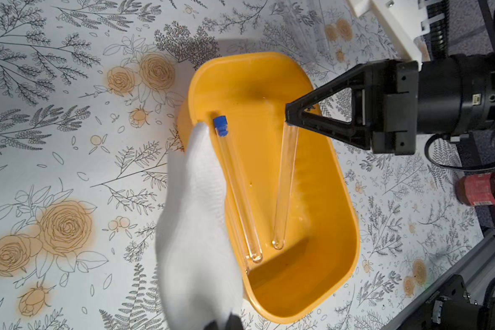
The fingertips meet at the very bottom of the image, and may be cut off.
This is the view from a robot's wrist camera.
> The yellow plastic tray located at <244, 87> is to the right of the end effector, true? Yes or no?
Yes.
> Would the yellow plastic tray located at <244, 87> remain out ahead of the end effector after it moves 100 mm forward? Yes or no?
Yes.
